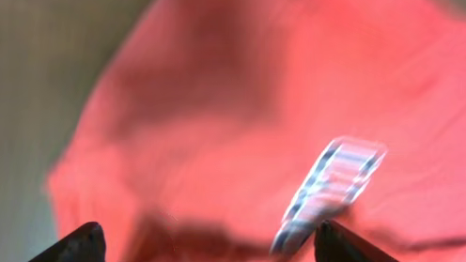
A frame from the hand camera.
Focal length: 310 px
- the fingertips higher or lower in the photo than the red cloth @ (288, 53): lower
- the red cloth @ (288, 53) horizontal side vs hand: right
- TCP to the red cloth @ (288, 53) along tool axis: 0.15 m
